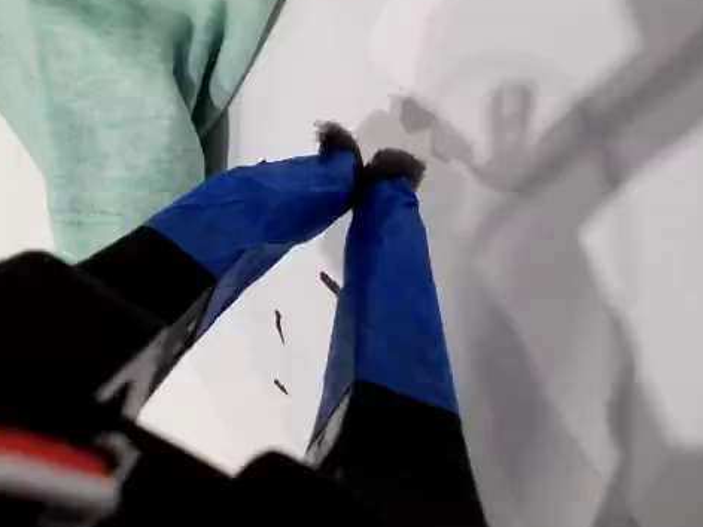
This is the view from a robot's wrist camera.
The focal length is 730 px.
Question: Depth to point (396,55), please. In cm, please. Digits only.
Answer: 14

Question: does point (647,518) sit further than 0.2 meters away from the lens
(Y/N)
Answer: N.

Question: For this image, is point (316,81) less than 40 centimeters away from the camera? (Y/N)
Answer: Y.

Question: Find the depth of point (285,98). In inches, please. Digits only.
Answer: 6

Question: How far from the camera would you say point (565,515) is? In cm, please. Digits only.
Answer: 15

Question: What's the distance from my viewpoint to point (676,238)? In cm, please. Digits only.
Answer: 12

